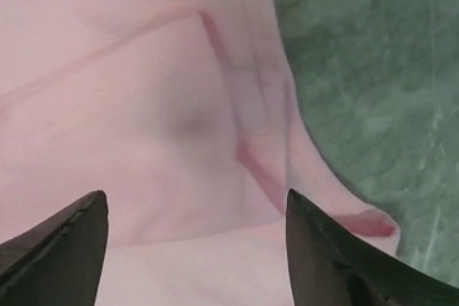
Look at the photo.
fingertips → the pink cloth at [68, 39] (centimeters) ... 8.2
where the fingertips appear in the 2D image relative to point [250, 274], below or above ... above
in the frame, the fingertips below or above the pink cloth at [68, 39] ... below
